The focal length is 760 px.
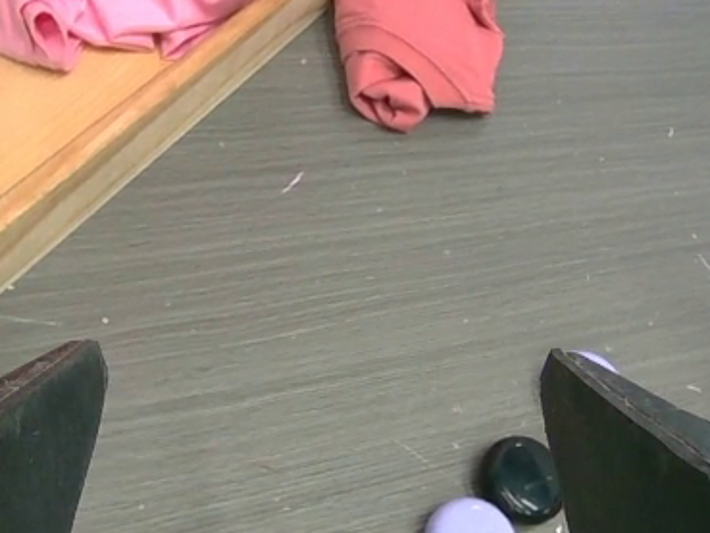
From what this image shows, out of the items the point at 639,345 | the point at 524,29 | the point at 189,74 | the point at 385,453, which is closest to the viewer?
the point at 385,453

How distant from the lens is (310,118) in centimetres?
54.4

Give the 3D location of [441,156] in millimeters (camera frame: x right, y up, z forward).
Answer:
(63, 80, 556)

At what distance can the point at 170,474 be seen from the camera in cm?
37.9

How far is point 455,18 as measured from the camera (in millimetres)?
596

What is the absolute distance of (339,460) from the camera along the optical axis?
406mm

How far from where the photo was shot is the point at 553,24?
689 millimetres

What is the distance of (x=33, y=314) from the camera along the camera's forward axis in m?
0.41

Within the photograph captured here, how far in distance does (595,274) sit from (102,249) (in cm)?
32.9

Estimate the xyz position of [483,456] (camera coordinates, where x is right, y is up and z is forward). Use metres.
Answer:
(0.073, -0.108, 0.427)

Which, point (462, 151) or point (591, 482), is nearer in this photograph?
point (591, 482)

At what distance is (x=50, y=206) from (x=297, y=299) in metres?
0.15

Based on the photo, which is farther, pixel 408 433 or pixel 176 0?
pixel 176 0

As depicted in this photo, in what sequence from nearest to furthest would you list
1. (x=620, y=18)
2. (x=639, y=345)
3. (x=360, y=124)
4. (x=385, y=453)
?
1. (x=385, y=453)
2. (x=639, y=345)
3. (x=360, y=124)
4. (x=620, y=18)

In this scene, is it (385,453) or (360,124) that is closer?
(385,453)

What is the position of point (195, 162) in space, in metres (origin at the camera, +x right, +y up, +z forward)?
(-0.106, 0.068, 0.495)

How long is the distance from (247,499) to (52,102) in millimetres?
286

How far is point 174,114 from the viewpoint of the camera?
477 mm

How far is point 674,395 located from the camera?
0.49 meters

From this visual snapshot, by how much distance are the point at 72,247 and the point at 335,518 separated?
21.6 centimetres

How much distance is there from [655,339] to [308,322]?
0.780 ft

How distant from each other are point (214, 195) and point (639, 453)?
0.41 m

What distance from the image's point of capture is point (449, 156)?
0.56m
